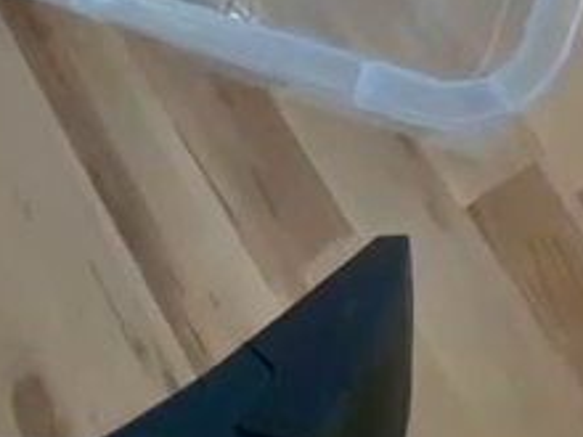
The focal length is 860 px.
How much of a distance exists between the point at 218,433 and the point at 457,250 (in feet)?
1.02

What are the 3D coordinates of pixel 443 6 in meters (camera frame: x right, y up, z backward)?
(0.070, 0.097, -0.384)

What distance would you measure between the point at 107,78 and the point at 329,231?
0.13m

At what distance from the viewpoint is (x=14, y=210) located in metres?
0.41

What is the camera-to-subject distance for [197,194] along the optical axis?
1.304 feet

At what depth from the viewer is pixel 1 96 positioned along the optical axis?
0.43m

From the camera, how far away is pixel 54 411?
1.299 ft

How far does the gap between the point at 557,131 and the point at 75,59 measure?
22.6 centimetres

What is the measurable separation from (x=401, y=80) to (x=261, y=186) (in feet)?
0.55

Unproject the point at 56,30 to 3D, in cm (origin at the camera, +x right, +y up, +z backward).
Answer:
(-10.8, 9.0, -42.7)

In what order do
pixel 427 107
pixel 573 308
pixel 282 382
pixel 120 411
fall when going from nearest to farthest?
pixel 282 382 → pixel 427 107 → pixel 573 308 → pixel 120 411

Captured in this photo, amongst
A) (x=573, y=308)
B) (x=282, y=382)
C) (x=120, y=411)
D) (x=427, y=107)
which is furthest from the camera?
(x=120, y=411)

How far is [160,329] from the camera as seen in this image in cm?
39.1

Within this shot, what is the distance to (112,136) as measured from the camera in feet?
1.35

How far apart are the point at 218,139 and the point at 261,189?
0.102ft

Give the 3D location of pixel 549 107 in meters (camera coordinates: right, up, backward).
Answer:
(0.114, 0.049, -0.366)

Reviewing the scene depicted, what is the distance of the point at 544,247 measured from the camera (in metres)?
0.36

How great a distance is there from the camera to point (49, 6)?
0.43 metres

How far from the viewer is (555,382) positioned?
349 millimetres

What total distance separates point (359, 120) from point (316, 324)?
0.31 meters

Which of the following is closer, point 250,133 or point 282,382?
point 282,382

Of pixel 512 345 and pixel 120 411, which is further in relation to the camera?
pixel 120 411

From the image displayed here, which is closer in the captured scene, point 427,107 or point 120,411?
point 427,107
